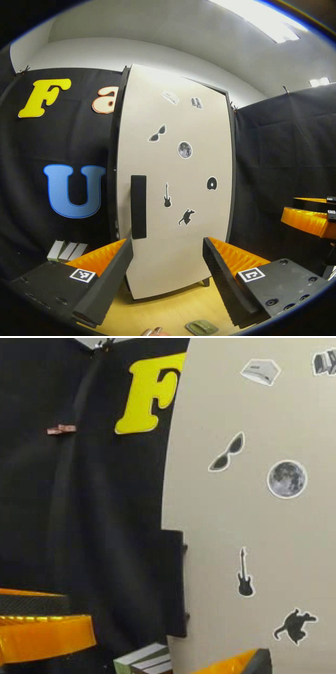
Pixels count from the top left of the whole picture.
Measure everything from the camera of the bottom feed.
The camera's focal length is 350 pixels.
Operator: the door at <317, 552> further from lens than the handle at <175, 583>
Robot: No
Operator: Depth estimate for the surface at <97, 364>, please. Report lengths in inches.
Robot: 46.0 in
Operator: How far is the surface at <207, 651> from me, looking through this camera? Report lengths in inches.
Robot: 15.2 in
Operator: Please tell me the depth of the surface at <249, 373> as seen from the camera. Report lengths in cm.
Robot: 38.2 cm
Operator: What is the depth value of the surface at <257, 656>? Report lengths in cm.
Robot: 13.7 cm
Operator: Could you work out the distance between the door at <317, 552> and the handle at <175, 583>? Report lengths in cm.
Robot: 17.1 cm
